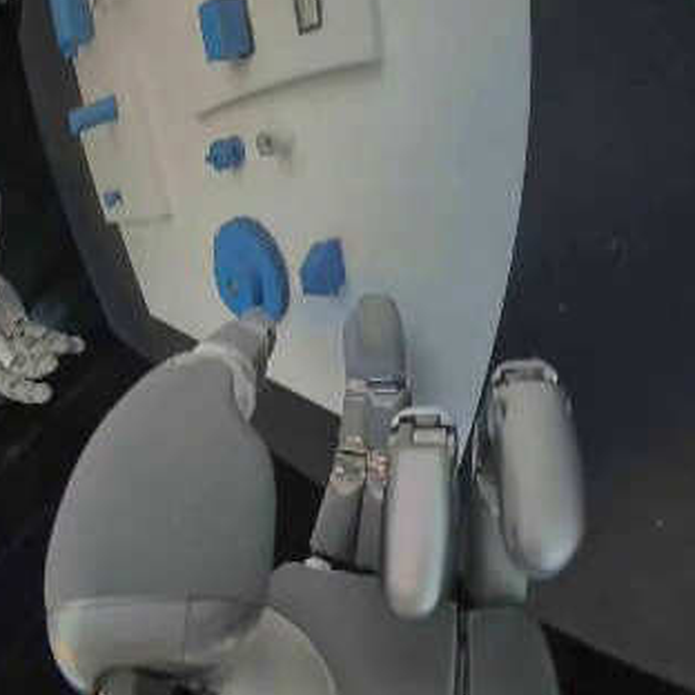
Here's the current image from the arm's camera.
(1) What's the depth of the disc located at (250,268) in this frame?
A: 35.6 cm
B: 17.0 cm
C: 24.6 cm
Solution: B
(2) Is it the surface at (433,197) or the surface at (290,177) that's closer to the camera?
A: the surface at (433,197)
B: the surface at (290,177)
Solution: A
(3) As seen in the photo, which lies farther from the camera: the surface at (435,317) or the surface at (500,301)?
A: the surface at (500,301)
B: the surface at (435,317)
Solution: B
(4) Between the surface at (290,177) and the block located at (321,263), what's the distance?
A: 9.2 cm
B: 4.3 cm
Solution: B
(5) How far back from the lens is the block located at (321,263)?
A: 13.5 cm
B: 7.2 cm
Solution: A
(6) What is the Euclidean distance between the surface at (341,306) and the disc located at (250,268)?
A: 10.7 cm
B: 5.7 cm
Solution: B
